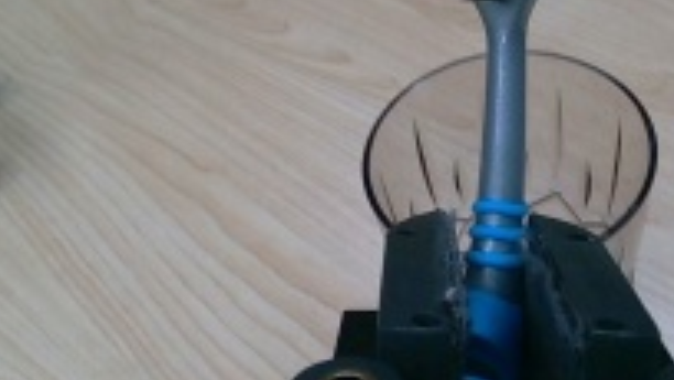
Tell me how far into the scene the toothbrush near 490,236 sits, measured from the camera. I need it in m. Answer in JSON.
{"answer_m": 0.10}
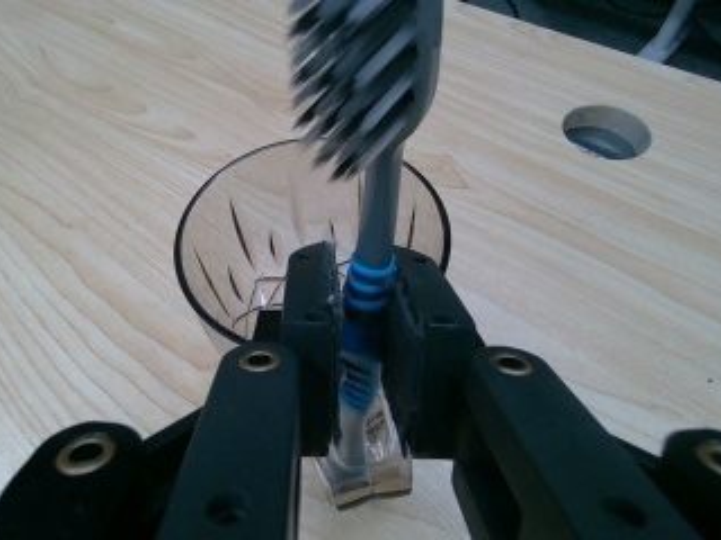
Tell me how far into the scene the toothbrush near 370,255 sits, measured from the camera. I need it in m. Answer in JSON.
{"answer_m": 0.09}
